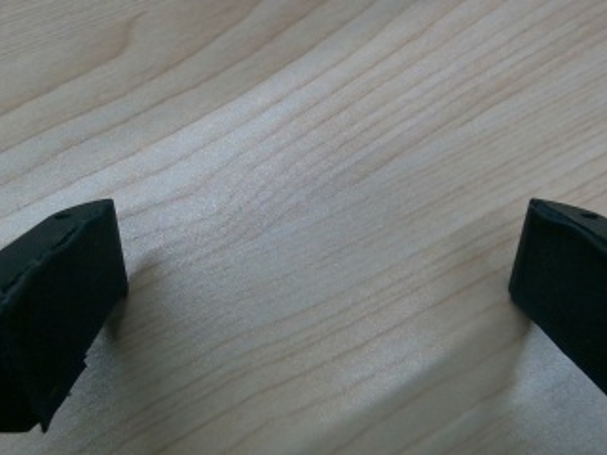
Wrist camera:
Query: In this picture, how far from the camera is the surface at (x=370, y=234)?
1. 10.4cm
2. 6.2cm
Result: 1. 10.4cm
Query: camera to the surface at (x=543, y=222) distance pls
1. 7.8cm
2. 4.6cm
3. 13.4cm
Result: 1. 7.8cm
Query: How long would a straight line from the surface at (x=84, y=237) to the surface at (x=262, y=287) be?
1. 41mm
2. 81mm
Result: 1. 41mm
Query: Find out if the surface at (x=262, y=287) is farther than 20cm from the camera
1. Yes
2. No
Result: 2. No
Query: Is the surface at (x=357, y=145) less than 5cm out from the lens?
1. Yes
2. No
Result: 2. No
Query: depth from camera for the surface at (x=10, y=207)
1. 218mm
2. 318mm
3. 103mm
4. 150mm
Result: 3. 103mm
